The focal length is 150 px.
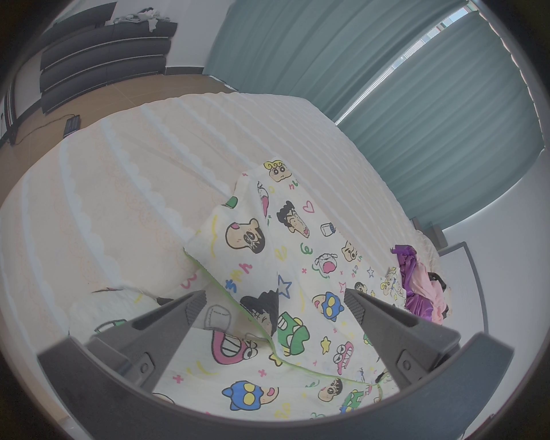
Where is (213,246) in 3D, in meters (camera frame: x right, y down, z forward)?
(-0.059, 0.026, 0.137)

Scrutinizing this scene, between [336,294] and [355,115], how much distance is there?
1.43 metres

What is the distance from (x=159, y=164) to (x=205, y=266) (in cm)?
14.0

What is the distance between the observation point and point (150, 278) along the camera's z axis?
0.337 ft

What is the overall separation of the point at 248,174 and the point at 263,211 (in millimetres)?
63

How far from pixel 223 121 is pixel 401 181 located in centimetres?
166.5

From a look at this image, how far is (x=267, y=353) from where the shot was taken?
11.1cm

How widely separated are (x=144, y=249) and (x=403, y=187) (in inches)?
72.70

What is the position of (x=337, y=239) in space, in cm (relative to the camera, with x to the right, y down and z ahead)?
(11.4, 3.5, 25.8)

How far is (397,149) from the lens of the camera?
101.8 centimetres

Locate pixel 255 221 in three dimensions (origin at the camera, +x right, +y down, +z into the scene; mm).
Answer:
(-21, 1, 169)

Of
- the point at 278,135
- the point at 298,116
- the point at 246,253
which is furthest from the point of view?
the point at 298,116

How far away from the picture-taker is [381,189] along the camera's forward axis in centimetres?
74.1

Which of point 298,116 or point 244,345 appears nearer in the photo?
point 244,345

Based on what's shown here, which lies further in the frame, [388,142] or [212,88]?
[212,88]

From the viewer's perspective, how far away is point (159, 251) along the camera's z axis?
0.12 m

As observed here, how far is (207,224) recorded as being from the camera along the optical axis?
148mm

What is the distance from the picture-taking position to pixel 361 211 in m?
0.40

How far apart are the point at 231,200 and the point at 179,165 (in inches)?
3.37

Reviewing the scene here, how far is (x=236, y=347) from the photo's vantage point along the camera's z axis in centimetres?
9.6

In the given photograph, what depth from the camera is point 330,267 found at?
22.5cm

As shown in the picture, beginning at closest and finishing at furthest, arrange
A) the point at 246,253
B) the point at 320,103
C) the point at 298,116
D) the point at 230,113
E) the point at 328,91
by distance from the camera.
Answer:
1. the point at 246,253
2. the point at 230,113
3. the point at 298,116
4. the point at 328,91
5. the point at 320,103

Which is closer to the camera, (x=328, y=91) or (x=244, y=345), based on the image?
(x=244, y=345)
